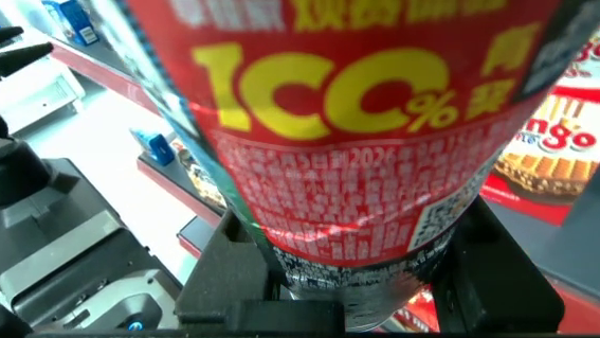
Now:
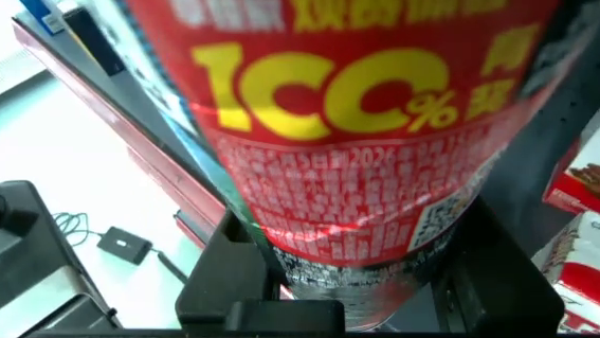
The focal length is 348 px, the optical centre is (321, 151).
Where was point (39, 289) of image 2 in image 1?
[85, 226]
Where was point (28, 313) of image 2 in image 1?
[74, 242]
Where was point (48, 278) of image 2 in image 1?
[88, 218]
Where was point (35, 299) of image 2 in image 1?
[79, 233]
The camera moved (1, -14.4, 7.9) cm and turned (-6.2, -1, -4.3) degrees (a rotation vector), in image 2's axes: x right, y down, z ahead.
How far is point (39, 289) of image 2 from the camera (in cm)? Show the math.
Match in image 1: (85, 226)
Lens distortion: small
With the camera's turn undone = (85, 226) rotated by (6.2, 1, 4.3) degrees = (94, 170)
Shift in y = 170 − 289 = -119 px
Pixels from centre = 170 − 151 = 19 px
Depth = (focal length × move down − pixels from centre × move ahead) ÷ shift = (348 × (-14.4) − 19 × 7.9) ÷ (-119) = (-5011.2 − 150.1) ÷ (-119) = -5161.3 ÷ (-119) = 43.4 cm
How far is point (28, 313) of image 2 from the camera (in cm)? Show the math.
Match in image 1: (74, 242)
Lens distortion: small
With the camera's turn undone = (74, 242) rotated by (6.2, 1, 4.3) degrees = (83, 184)
Shift in y = 184 − 313 = -129 px
Pixels from centre = 184 − 151 = 33 px
Depth = (focal length × move down − pixels from centre × move ahead) ÷ shift = (348 × (-14.4) − 33 × 7.9) ÷ (-129) = (-5011.2 − 260.7) ÷ (-129) = -5271.9 ÷ (-129) = 40.9 cm
